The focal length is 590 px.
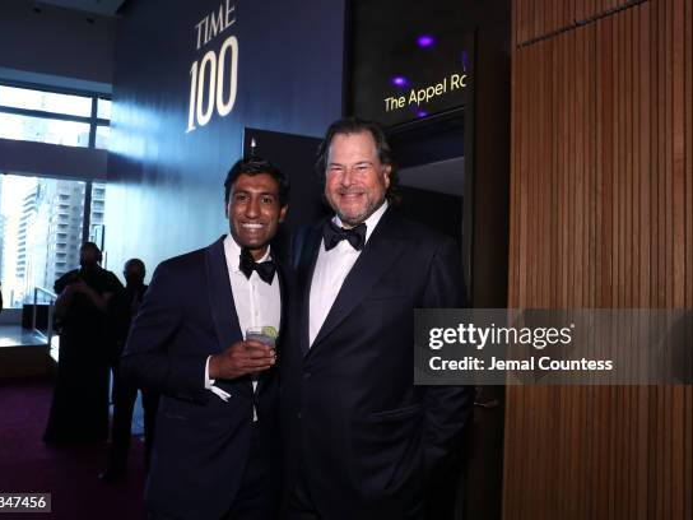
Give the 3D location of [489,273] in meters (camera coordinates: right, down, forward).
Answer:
(0.56, 0.05, 2.32)

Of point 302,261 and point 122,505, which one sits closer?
point 302,261

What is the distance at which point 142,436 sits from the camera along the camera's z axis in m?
6.24

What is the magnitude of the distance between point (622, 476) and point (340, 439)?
1.02 m

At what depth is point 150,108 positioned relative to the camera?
7985 mm

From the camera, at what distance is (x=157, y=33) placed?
7.98 metres

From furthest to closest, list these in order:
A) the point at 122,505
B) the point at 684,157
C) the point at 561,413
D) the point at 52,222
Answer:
the point at 52,222 → the point at 122,505 → the point at 561,413 → the point at 684,157

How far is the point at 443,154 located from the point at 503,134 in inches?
38.4

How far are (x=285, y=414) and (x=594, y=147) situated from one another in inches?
54.6

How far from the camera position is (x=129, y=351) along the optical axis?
1.79m

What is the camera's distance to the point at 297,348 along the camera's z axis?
1719 mm

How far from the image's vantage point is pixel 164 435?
1.78 m

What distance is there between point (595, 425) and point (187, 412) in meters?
1.37

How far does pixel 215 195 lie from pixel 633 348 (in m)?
4.14

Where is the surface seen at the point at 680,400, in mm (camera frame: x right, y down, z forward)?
(1035, 436, 1833)

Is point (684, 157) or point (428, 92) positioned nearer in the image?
point (684, 157)

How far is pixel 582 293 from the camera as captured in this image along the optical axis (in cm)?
210

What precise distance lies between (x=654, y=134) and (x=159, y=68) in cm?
706

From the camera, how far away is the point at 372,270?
1.68 m

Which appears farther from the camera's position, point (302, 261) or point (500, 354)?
point (500, 354)

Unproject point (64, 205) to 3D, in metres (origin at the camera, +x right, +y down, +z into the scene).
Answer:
(-5.73, -1.10, 11.98)

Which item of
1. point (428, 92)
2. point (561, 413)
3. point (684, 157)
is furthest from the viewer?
point (428, 92)

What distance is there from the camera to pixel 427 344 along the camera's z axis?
1.76 m
